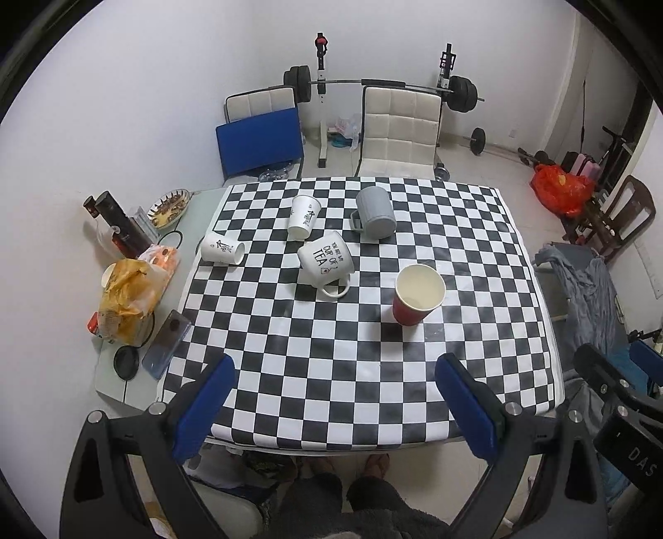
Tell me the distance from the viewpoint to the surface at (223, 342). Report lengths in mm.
Estimated at 485 mm.
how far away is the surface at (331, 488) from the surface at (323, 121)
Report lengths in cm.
Around 245.1 cm, point to point.
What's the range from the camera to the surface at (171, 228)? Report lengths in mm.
About 678 mm from the camera.
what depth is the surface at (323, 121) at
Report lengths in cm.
It's 192.6 cm away.
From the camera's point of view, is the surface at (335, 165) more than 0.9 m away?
Yes
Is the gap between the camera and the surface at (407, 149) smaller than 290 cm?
Yes
